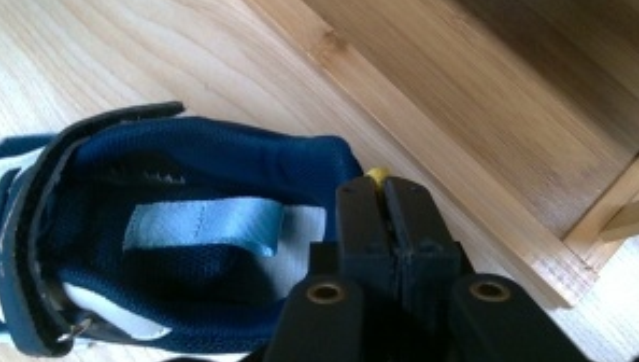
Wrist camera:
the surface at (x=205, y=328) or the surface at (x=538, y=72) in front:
surface at (x=205, y=328)
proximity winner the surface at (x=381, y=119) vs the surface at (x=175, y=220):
surface at (x=175, y=220)
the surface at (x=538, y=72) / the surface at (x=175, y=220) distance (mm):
190
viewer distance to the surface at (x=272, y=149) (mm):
149
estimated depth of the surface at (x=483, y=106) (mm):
229
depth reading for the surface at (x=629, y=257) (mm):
213
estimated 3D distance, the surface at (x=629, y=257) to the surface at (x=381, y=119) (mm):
134
